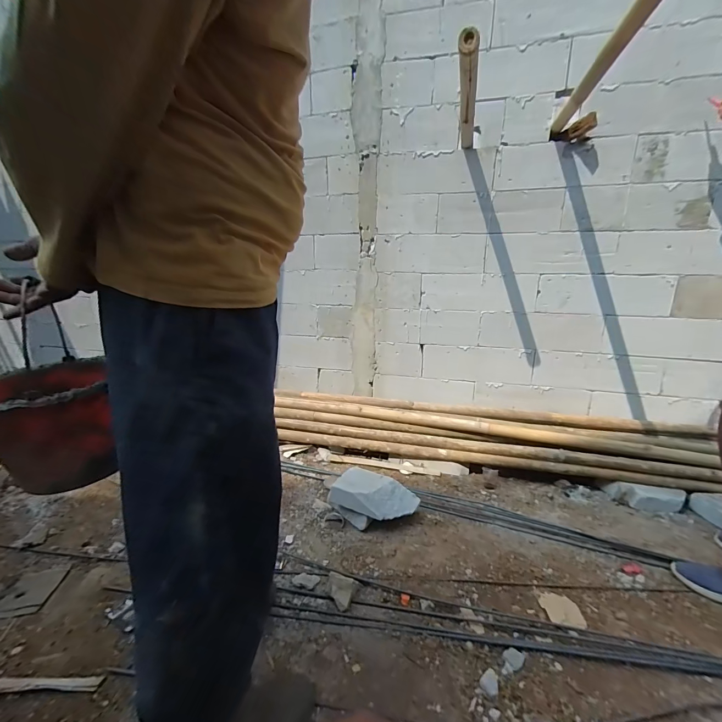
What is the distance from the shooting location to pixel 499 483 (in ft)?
5.54

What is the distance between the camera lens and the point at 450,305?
1.94 meters

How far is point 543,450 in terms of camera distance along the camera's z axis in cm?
168.7

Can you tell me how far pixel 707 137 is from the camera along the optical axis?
4.952 ft

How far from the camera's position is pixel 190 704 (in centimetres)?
58.8

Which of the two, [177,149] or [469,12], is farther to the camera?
[469,12]

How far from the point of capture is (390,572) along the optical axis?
45.63 inches

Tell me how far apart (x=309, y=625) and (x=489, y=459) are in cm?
110.0

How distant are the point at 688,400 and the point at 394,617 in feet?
5.86

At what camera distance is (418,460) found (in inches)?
71.90

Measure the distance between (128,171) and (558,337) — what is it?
6.333ft

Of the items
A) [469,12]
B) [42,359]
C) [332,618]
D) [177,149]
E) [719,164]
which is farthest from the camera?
[469,12]

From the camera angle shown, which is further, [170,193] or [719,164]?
[719,164]

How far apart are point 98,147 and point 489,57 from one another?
207.8 centimetres

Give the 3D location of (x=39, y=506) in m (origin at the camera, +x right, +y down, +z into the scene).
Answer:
(-1.472, 0.666, 1.575)

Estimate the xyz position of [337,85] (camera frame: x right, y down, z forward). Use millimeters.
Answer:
(-132, -1552, 1939)

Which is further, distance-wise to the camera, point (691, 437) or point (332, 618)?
point (691, 437)

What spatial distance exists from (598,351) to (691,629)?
1.19 meters

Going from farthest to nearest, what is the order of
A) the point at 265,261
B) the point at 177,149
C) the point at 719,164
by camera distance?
1. the point at 719,164
2. the point at 265,261
3. the point at 177,149

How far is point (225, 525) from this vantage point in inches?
21.77

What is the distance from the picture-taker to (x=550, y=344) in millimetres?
1838

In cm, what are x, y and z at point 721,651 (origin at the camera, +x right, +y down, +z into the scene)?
(96.2, 77.7, 91.7)

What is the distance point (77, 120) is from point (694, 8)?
2400 millimetres
